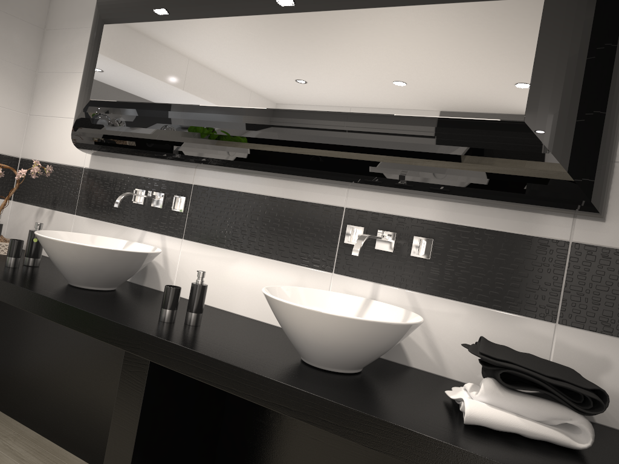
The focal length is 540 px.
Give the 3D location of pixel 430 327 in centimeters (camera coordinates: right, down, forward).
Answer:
(45, 42, 200)

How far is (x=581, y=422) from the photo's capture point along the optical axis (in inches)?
54.6

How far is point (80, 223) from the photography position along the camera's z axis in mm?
3064

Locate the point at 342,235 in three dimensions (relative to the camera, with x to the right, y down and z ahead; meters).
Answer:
(0.14, 0.09, 2.22)

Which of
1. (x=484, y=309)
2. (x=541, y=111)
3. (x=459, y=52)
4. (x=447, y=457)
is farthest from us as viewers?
(x=484, y=309)

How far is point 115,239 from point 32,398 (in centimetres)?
96

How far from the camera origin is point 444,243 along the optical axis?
200 cm

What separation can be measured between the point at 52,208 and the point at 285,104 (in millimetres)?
1851

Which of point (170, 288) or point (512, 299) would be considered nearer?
point (512, 299)

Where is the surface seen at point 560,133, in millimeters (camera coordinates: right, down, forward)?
(758, -246, 1622)

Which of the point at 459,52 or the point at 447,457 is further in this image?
the point at 459,52

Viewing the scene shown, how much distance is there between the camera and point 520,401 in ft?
4.70

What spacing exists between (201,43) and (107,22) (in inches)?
27.4

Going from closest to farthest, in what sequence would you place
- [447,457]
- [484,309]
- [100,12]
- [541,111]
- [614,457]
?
1. [447,457]
2. [614,457]
3. [541,111]
4. [484,309]
5. [100,12]

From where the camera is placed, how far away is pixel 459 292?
1.96 m

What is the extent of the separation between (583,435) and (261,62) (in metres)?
1.71

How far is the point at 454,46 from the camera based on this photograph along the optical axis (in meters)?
1.80

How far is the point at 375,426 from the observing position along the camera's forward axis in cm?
138

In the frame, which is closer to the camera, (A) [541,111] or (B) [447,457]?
(B) [447,457]

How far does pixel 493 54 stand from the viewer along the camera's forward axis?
68.1 inches

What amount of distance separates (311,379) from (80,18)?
2.77 metres

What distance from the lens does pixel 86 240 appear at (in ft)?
8.85

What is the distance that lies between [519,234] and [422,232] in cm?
35
